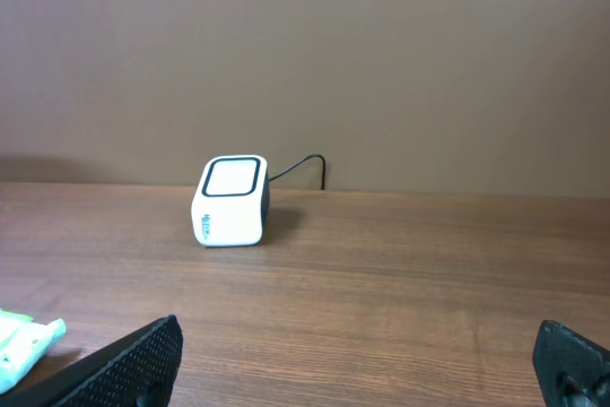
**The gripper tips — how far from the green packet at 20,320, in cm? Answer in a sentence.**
Measured from the fingertips, the green packet at 20,320 is 37.3 cm away.

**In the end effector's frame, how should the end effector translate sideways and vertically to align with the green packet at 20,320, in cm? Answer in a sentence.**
The sideways and vertical offset from the gripper's axis to the green packet at 20,320 is 29.4 cm to the left and 15.4 cm down.

